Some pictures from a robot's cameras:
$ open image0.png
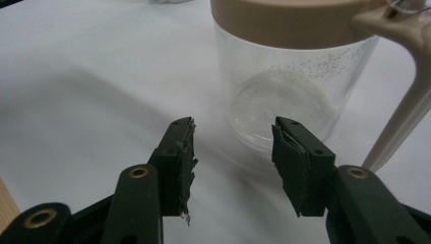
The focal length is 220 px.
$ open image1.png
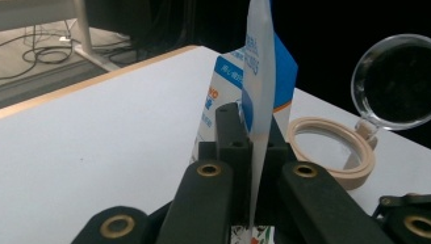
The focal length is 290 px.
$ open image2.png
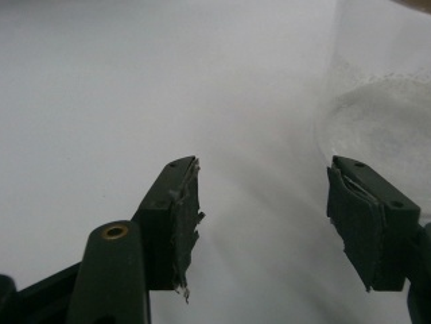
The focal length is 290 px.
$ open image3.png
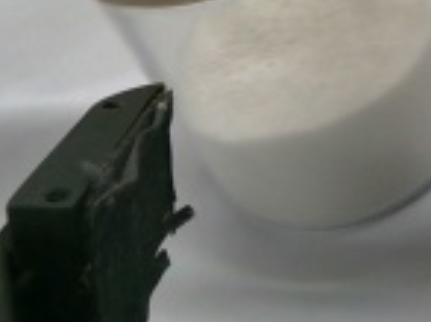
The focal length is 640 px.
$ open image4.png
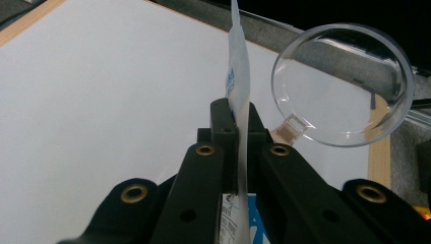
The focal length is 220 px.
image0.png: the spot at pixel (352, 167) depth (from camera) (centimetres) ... 6.9
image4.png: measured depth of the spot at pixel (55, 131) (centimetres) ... 24.8
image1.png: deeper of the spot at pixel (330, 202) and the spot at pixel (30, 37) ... spot at pixel (30, 37)
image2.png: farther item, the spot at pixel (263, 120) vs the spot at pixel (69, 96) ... spot at pixel (69, 96)
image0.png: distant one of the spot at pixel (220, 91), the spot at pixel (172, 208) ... spot at pixel (220, 91)
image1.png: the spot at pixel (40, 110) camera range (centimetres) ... 38.3
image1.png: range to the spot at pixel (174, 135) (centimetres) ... 37.4
